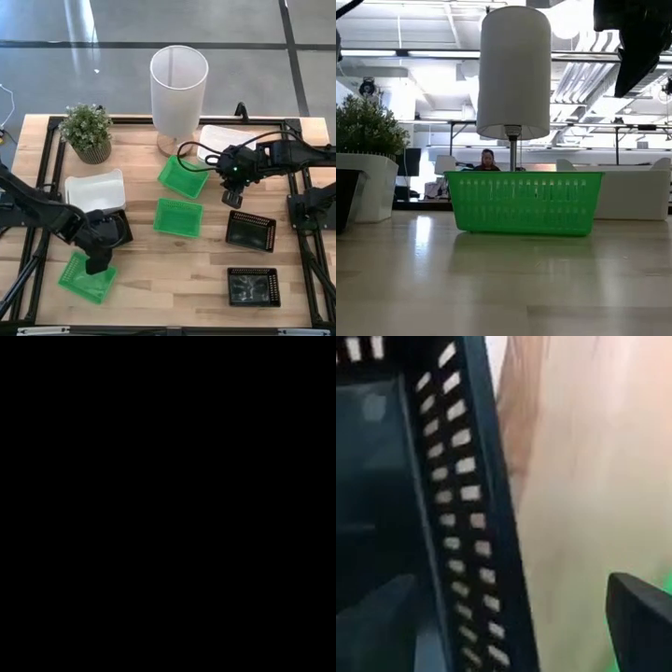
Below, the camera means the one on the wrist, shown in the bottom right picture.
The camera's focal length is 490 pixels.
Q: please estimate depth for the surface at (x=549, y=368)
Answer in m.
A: Approximately 0.170 m.
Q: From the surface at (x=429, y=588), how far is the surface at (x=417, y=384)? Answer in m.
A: Approximately 0.066 m.
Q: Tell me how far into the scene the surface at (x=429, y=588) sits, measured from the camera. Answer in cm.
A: Approximately 16.1 cm.
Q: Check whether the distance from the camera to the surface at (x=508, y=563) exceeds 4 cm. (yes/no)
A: Yes.
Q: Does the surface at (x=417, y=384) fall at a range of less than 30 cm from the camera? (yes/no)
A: Yes.
